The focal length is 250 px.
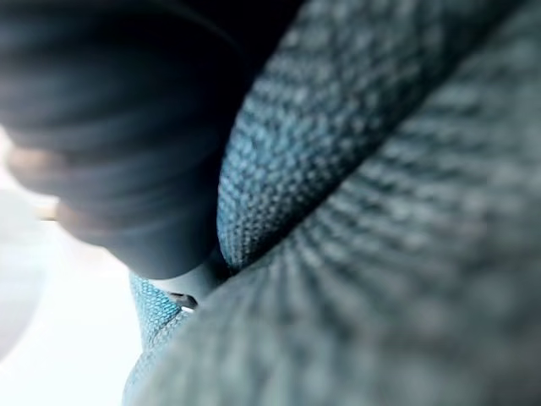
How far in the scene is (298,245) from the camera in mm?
66

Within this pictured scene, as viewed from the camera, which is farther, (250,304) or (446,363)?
(250,304)

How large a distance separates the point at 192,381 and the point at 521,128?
0.264 ft

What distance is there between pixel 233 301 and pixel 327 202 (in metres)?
0.04

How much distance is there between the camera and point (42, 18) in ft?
0.12

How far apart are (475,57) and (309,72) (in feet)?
0.09

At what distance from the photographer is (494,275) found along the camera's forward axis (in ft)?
0.13

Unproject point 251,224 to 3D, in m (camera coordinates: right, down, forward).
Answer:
(-0.004, 0.003, 0.077)

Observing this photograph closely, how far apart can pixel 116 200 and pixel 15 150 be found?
0.03m

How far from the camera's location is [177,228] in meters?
0.08

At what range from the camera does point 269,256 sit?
0.07 m

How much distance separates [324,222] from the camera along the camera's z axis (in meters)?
0.06

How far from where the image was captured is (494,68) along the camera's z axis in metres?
0.04

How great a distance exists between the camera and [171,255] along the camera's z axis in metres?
0.09

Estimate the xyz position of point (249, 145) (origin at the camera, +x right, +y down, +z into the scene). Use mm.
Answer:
(-4, -17, 64)

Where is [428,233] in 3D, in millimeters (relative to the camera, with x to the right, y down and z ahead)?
(29, 3, 45)

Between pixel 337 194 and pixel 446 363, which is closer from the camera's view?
pixel 446 363

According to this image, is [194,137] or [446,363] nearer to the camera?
[446,363]

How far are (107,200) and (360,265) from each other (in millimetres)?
64

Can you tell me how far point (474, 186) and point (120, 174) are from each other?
73mm

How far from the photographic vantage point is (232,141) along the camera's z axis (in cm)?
6.7
